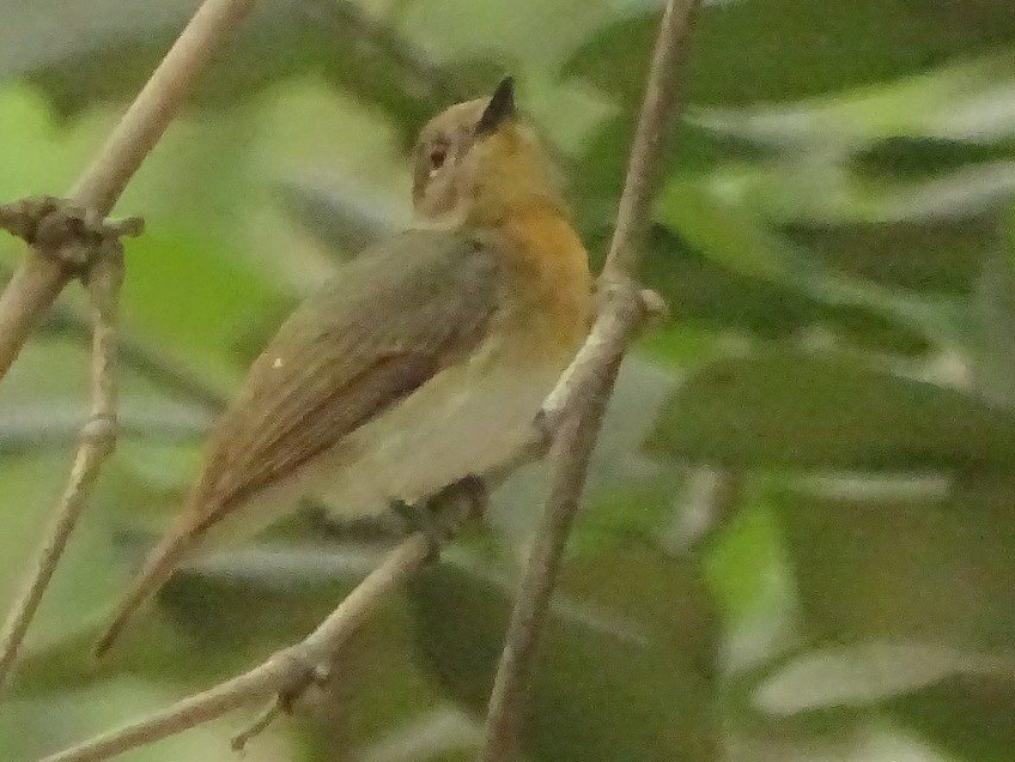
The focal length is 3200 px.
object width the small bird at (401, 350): 4 centimeters
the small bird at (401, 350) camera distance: 56 centimeters
